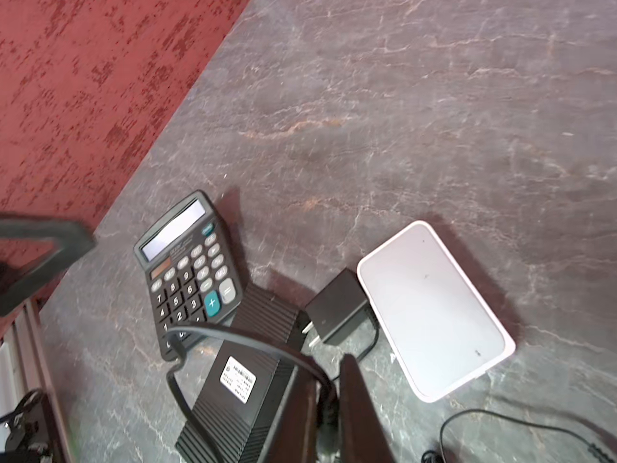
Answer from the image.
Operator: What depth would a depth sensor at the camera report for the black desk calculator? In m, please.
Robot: about 0.368 m
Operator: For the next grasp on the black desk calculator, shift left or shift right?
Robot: left
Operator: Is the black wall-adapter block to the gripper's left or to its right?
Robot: right
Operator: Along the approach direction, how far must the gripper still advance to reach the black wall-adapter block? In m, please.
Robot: about 0.131 m
